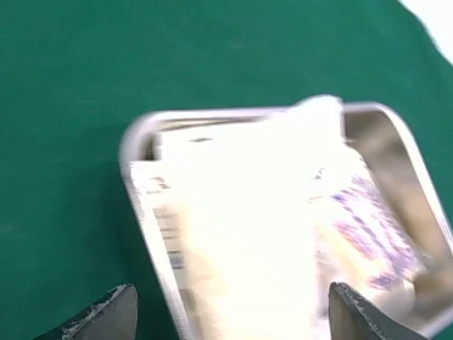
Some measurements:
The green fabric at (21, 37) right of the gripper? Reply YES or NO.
NO.
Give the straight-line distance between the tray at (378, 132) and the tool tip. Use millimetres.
257 millimetres.
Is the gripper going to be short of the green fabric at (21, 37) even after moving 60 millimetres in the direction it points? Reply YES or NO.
YES.
